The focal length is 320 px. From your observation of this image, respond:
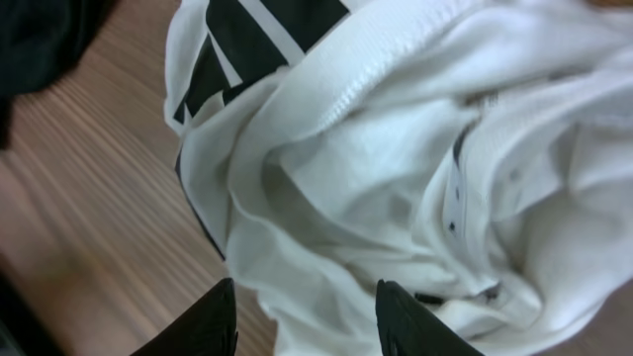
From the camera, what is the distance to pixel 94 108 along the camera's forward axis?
265mm

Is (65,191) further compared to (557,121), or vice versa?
(65,191)

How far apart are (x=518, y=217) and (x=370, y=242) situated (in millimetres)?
69

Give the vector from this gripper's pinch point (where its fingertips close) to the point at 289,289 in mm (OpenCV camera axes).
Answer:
(-13, 27, 81)

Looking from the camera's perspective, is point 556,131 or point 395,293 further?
point 556,131

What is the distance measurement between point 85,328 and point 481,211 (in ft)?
1.11

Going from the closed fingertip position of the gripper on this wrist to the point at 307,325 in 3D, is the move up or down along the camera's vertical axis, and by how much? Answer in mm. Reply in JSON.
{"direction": "down", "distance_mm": 48}

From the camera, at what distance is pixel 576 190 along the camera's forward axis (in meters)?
0.13

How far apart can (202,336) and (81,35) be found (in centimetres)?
29.3

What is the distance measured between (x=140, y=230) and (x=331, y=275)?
0.17 meters

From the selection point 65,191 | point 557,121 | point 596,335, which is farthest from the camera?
point 65,191

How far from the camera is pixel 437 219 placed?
148mm

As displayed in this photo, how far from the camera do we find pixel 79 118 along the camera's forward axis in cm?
27.3

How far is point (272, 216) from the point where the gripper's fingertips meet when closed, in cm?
8.3

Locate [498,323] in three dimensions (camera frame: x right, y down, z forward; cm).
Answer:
(8.4, 6.6, 14.3)

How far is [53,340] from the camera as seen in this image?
308mm

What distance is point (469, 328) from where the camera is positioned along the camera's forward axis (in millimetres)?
146

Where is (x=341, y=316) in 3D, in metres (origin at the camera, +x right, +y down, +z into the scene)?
(0.015, 0.075, 0.172)

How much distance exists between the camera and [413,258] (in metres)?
0.16

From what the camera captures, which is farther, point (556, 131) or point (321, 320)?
point (321, 320)

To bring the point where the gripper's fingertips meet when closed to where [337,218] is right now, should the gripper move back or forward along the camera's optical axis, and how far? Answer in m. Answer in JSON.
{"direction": "forward", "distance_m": 0.074}

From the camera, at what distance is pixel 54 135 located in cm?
28.8

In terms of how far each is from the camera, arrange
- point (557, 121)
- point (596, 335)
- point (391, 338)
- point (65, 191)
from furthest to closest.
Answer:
point (65, 191), point (596, 335), point (557, 121), point (391, 338)

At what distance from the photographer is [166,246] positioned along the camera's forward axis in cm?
24.2

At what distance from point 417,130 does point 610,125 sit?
0.07m

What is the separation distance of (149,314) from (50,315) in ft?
0.45

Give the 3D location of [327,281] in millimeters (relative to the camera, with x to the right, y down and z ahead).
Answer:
(8, 56, 173)
